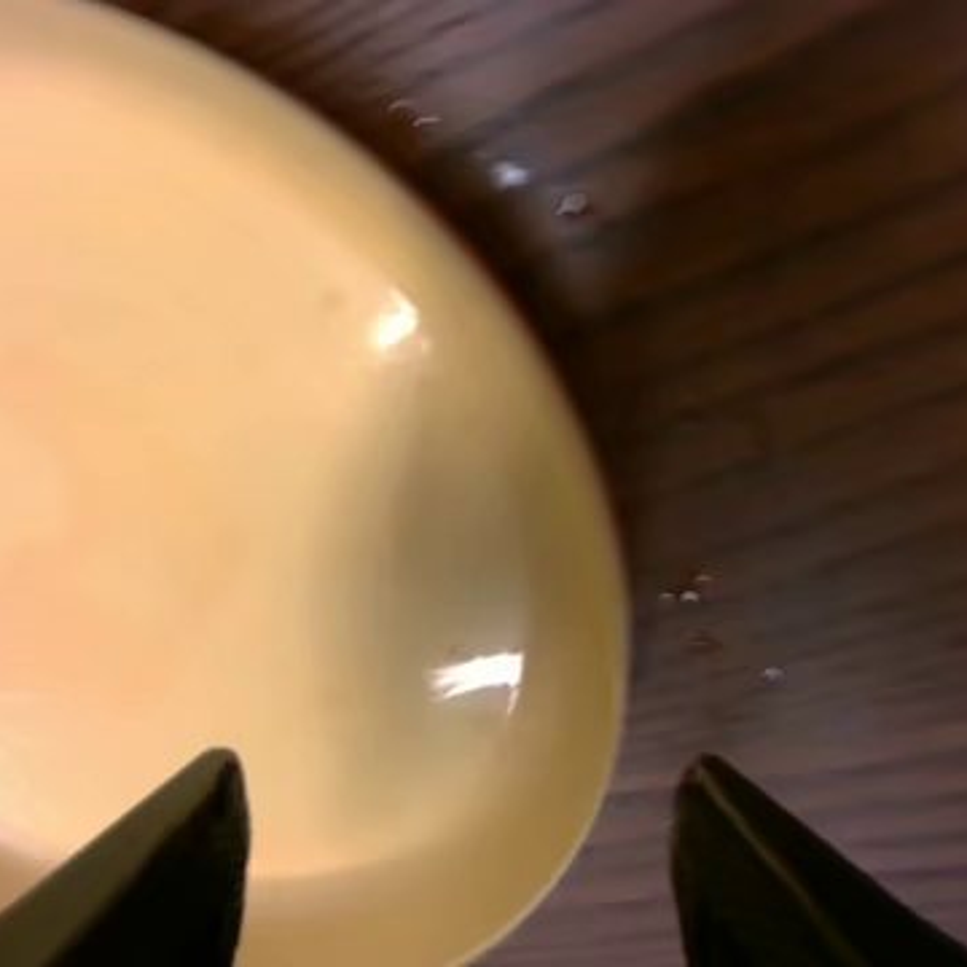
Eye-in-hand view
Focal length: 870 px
Q: In which direction and by how much should the end effector translate sideways to align with the plate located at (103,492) in cm?
A: Left: 6.1 centimetres.
Q: The plate relative to the end effector axis, up/down, as seen from the wrist camera in cm?
A: Up: 0.7 centimetres.
Q: Along the line the hand is pointing, how far ahead of the fingertips does the plate lie in cm?
A: Around 6.3 centimetres.
